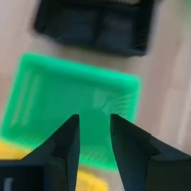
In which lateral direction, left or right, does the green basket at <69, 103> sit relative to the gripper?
Left
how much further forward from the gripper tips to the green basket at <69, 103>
Roughly 17.3 cm
